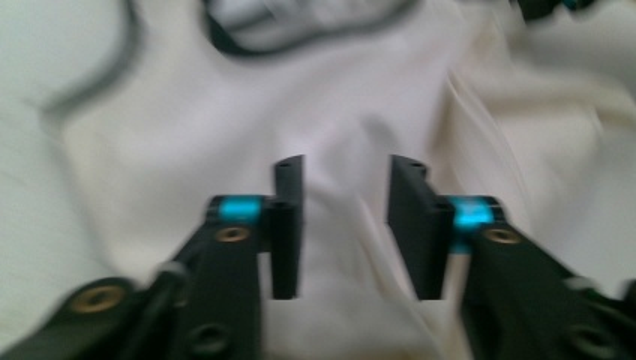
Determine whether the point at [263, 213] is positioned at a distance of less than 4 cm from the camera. No.
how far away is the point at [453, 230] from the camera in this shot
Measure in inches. The camera is 3.1 in from the point at [453, 230].
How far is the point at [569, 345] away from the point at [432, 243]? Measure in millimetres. Just about 35 mm.
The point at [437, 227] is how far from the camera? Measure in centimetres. About 7.9 cm.
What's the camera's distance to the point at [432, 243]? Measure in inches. I'd estimate 3.2 in.
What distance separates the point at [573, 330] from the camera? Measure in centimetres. 4.9 cm, roughly.
